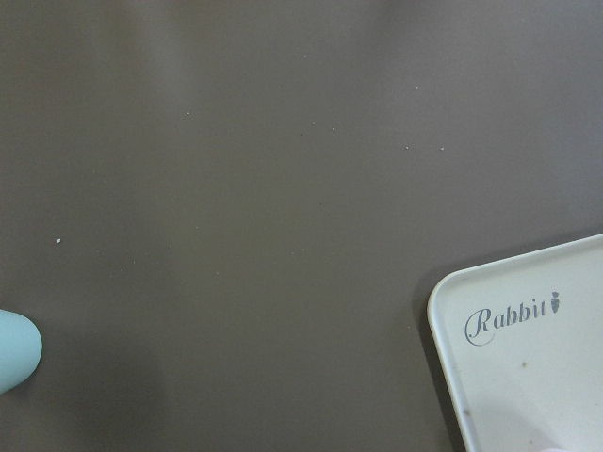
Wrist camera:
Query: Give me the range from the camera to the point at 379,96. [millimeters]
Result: 389 mm.
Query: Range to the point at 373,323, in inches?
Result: 13.9 in.
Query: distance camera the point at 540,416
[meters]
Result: 0.344 m.
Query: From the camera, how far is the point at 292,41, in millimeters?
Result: 394 mm.
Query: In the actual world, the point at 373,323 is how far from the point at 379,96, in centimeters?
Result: 19.7 cm.
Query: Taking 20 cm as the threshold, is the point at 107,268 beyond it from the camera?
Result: Yes.
